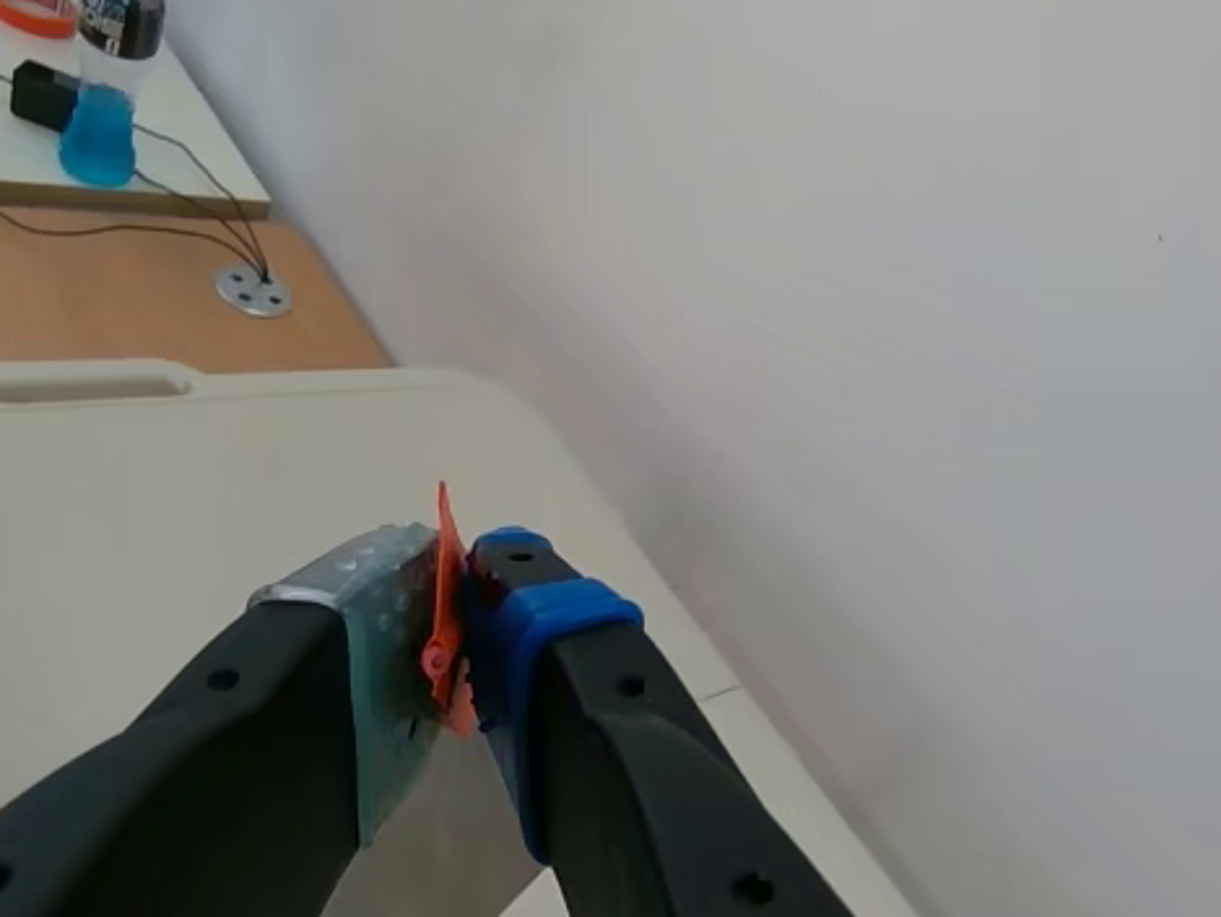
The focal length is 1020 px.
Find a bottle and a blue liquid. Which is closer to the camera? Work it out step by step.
Bottle: at (120, 3), depth ≈ 85.7 cm
Blue liquid: at (100, 157), depth ≈ 96.0 cm
Depths: 85.7 < 96.0
Closer: bottle
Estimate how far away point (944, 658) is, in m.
0.627
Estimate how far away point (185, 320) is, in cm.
90.2
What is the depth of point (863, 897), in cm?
49.4
